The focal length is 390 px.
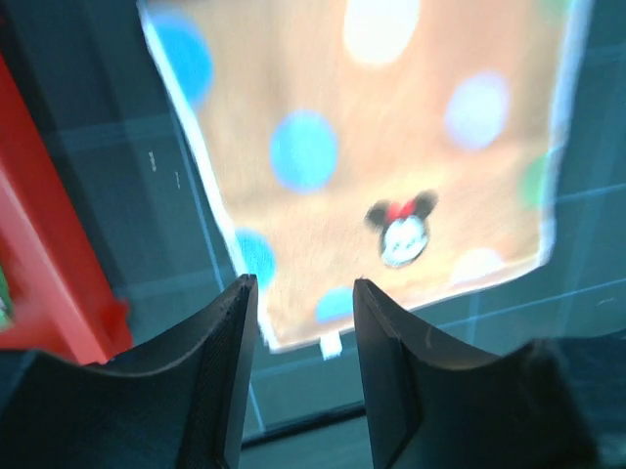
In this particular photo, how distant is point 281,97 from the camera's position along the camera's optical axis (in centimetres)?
22.9

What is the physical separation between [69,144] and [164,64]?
7.2cm

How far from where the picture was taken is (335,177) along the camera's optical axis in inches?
10.13

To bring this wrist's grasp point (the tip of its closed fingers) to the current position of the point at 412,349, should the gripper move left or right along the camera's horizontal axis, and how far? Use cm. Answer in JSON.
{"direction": "right", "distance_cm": 2.3}

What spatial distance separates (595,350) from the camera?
0.112 ft

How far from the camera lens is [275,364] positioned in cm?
33.0

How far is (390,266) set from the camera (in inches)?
11.59

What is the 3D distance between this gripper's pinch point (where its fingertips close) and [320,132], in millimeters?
120

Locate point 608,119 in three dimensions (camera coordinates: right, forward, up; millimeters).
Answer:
(221, 285, 88)

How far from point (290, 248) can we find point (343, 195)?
0.05 metres

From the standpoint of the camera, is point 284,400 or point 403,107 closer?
point 403,107

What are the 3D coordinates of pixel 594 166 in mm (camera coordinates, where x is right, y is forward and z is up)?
(223, 303, 56)

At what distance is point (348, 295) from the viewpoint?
0.984ft

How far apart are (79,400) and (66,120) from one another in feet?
0.73

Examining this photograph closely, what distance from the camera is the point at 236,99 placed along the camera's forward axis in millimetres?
225

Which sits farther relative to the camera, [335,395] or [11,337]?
[335,395]

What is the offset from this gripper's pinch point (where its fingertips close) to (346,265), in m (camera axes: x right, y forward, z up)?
(0.028, 0.140, -0.003)

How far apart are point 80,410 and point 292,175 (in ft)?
0.70

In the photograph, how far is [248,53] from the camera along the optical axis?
0.706 ft

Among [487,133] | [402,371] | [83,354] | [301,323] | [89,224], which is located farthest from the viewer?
[301,323]

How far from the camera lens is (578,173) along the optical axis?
0.992 ft

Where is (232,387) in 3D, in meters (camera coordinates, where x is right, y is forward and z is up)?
(-0.021, 0.098, -0.039)

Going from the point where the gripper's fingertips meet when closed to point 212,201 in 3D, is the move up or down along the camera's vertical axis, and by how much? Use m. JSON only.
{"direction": "up", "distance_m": 0.041}

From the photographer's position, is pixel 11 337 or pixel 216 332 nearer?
pixel 216 332

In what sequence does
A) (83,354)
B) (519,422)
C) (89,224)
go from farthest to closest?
(89,224) > (83,354) > (519,422)

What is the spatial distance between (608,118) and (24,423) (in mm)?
367

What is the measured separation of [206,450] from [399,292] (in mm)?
249
